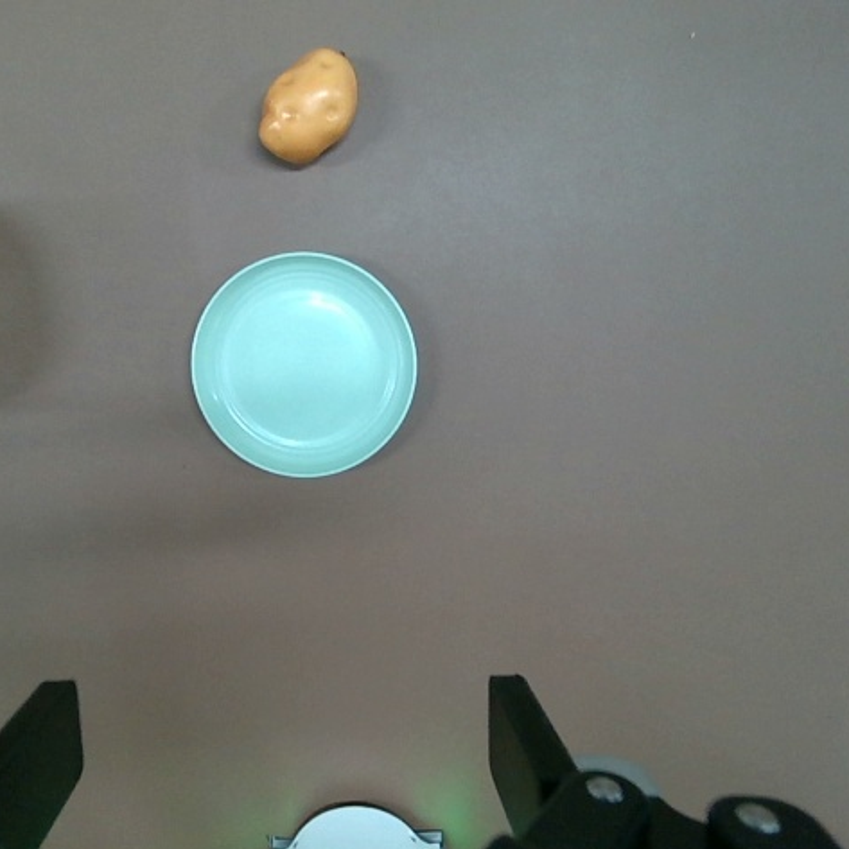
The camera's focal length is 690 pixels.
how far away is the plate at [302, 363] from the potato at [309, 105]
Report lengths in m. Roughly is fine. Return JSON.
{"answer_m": 0.21}
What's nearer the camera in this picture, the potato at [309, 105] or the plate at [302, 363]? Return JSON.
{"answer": "potato"}
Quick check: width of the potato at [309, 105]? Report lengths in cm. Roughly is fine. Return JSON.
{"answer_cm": 9}
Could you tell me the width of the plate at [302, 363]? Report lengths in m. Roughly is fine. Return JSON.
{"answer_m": 0.20}
